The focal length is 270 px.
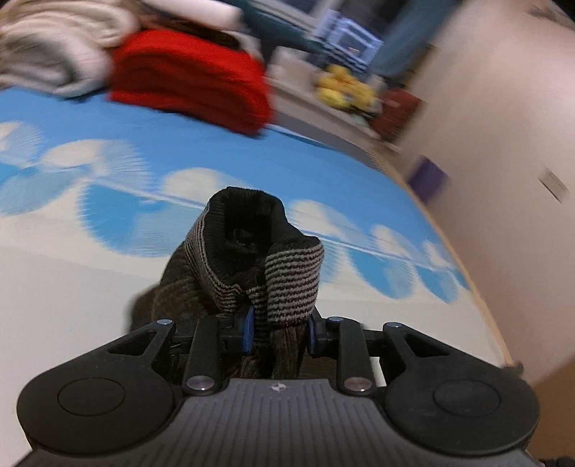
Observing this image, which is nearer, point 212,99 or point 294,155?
point 212,99

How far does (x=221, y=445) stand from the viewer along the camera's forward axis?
0.040m

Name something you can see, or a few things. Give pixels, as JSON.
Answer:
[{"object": "grey-and-black striped cuff", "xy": [287, 281]}]

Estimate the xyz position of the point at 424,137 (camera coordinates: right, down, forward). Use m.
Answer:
(0.959, -0.700, 1.533)

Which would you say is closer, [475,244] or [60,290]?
[60,290]

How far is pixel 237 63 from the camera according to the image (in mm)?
729

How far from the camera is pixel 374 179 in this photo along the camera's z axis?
1263 mm

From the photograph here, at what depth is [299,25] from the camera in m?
1.665

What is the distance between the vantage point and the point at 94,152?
0.474 meters

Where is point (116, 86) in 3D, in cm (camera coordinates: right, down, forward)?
(-53.6, -50.2, 64.4)

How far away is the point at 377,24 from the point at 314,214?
84.18 inches

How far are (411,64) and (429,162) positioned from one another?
3.149ft

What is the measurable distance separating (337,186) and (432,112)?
1.193 m

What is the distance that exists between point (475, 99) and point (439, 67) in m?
0.375

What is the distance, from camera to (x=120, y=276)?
0.337m

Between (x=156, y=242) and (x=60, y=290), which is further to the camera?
(x=156, y=242)

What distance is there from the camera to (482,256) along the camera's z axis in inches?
46.66

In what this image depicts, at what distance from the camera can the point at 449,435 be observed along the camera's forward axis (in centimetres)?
3.7
